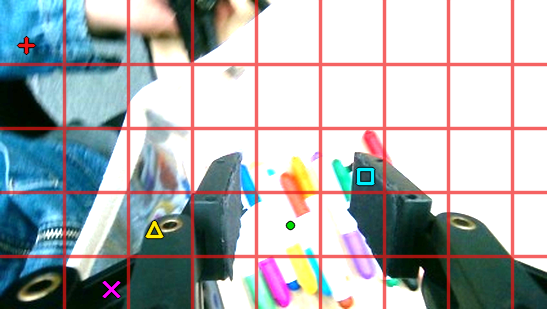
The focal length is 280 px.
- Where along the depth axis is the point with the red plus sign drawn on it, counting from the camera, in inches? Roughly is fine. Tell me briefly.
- It's roughly 12 inches from the lens.
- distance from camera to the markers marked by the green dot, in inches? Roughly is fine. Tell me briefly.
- 11 inches or so.
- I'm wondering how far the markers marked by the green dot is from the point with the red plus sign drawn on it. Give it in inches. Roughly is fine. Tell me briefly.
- Straight line: 13 inches.
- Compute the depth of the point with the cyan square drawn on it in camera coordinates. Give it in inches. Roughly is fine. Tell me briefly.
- The point with the cyan square drawn on it sits about 4 inches away.
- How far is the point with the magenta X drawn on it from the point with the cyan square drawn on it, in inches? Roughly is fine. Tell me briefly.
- I'd say 3 inches.
